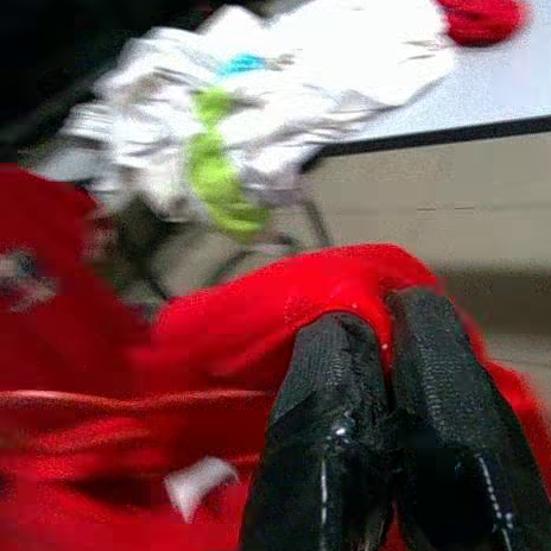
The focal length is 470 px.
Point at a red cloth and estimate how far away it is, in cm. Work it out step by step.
Position in the image: (481, 18)
Endpoints: (447, 19), (525, 19)
Size in pixels = 525 − 447 = 78 px
Real size ≈ 9.7 cm
Distance from the camera = focal length × real size / size in pixels = 470 × 9.7 / 78 = 58.4 cm
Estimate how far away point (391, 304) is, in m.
0.088
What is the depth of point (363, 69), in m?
0.523
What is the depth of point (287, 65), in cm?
58.0
